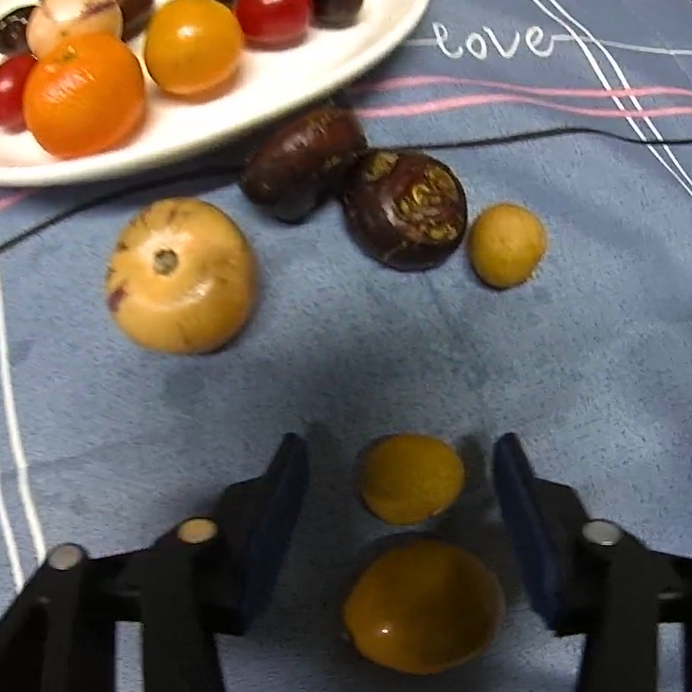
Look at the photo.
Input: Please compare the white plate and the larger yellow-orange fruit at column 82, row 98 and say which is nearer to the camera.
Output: the larger yellow-orange fruit
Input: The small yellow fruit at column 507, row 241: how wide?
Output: 2.5 centimetres
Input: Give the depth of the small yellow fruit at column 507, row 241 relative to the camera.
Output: 14.6 centimetres
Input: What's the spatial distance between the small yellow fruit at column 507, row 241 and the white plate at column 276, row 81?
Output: 11.0 centimetres
